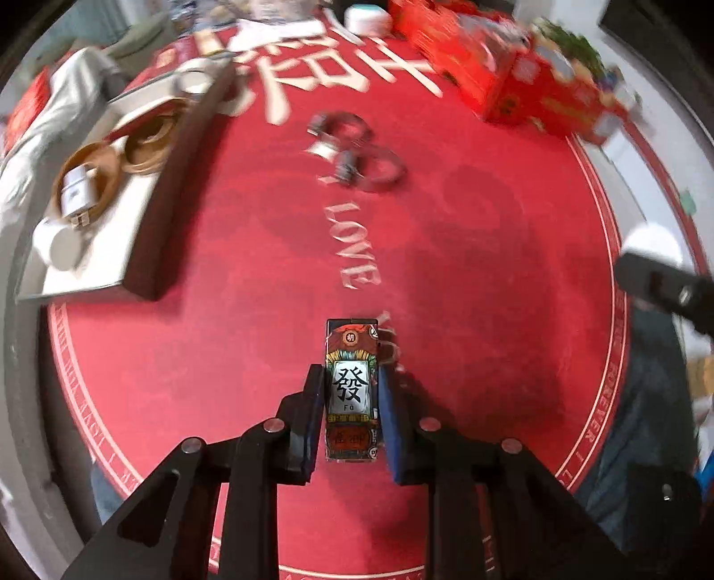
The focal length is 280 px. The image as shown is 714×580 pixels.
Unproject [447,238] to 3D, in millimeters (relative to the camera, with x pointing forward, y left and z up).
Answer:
(156, -59, 40)

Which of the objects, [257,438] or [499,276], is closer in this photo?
[257,438]

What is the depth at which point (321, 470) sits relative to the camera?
0.394ft

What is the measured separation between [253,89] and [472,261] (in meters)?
0.266

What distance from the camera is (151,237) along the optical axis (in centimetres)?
13.5

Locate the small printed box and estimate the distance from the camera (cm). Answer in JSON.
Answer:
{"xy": [351, 388], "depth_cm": 11.1}

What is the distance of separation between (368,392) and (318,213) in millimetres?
108

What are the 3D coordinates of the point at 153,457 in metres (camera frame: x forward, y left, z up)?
(0.116, 0.120, -0.093)

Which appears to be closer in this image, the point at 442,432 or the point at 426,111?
the point at 442,432

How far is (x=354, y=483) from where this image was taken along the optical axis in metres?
0.119

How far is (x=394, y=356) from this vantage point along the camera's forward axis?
0.137 meters

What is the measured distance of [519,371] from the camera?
0.135 meters

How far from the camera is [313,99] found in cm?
19.6

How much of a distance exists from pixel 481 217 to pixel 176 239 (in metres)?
0.205

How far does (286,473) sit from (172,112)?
0.273 m

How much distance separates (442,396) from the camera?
0.431 feet

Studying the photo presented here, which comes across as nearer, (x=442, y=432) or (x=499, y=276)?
(x=442, y=432)

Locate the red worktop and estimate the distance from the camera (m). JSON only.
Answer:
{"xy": [491, 277], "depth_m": 0.150}

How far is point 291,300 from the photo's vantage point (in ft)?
0.473
